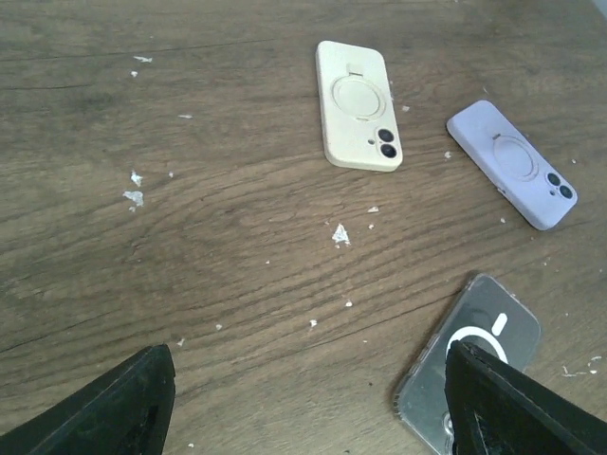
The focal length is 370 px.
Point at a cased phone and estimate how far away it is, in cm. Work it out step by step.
Position in the image: (538, 191)
Edges: (462, 112), (563, 217)
Span in pixels = √((563 - 462)² + (217 - 112)²) = 146 px
Actual span ≈ 15.0 cm
Distance from the camera = focal length × actual span / span in pixels = 370 × 15.0 / 146 = 38.0 cm
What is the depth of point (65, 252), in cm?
25.1
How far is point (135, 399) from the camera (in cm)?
8.0
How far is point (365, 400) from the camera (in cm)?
26.5
